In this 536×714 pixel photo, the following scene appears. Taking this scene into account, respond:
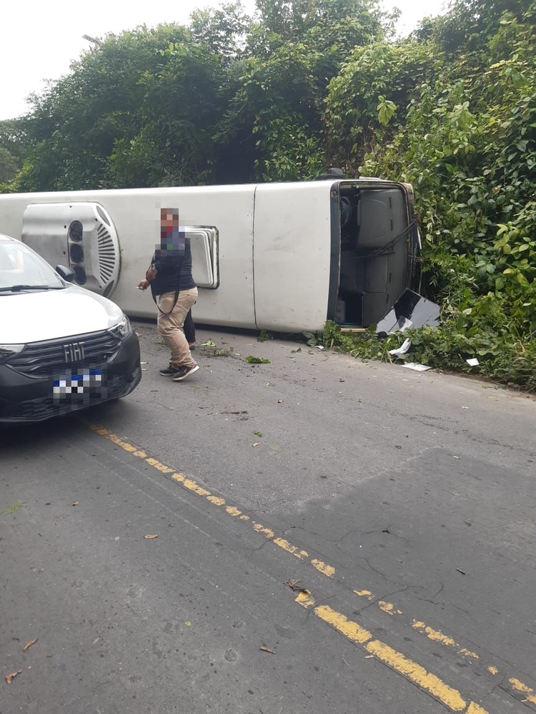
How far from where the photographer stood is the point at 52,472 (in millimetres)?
4465

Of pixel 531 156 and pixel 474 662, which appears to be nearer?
pixel 474 662

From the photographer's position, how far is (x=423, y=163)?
10016 mm

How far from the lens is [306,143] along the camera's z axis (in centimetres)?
1438

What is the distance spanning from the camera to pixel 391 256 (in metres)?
9.15

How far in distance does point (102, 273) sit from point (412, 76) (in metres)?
8.37

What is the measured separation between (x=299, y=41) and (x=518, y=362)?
11.9 meters

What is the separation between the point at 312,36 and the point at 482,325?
36.3 feet

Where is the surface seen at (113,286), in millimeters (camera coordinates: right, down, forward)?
(-2608, -1187, 10133)

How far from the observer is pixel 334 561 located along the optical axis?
336 cm

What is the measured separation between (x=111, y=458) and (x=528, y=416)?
396 centimetres

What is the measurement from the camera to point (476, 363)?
7277 millimetres

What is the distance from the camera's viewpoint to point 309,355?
8234 millimetres

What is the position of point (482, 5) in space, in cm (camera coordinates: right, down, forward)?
(449, -737, 1258)

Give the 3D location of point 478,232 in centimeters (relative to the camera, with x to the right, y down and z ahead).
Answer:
(320, -190, 914)

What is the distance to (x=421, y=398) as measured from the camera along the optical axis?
21.0ft

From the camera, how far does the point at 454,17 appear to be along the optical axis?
512 inches

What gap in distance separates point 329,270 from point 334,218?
70 centimetres

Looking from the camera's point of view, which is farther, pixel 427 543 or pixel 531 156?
pixel 531 156

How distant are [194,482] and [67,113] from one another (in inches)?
765

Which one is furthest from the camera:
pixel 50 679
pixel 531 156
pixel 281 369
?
pixel 531 156

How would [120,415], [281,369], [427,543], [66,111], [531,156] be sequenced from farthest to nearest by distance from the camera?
[66,111], [531,156], [281,369], [120,415], [427,543]
